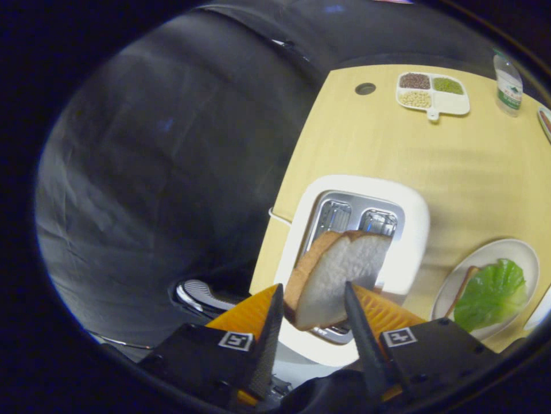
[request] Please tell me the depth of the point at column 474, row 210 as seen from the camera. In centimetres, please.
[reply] ~16.2 cm
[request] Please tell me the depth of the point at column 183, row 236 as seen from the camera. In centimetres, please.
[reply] ~57.6 cm
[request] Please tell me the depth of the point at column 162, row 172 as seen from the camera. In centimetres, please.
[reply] ~46.5 cm
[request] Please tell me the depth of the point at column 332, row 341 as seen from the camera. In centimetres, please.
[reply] ~12.7 cm
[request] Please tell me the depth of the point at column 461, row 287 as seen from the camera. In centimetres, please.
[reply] ~13.7 cm
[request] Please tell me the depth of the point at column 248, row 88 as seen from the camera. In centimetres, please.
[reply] ~48.8 cm
